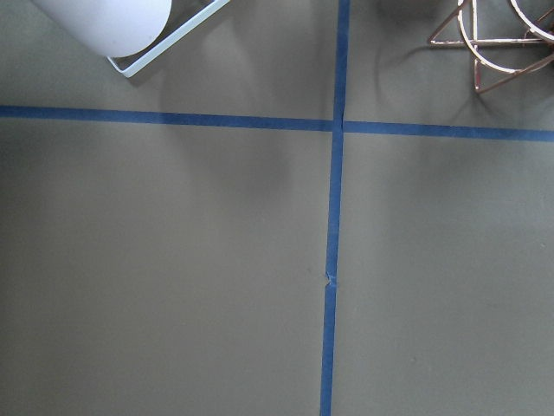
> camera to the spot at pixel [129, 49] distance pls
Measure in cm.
about 26.0 cm
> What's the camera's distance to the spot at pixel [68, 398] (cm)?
about 35.1 cm
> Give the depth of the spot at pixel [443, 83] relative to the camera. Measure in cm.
about 35.2 cm
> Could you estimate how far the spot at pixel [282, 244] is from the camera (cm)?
about 35.2 cm
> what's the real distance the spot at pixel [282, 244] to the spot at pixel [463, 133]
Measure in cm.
about 18.7 cm
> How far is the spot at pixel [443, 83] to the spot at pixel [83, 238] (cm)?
about 34.1 cm
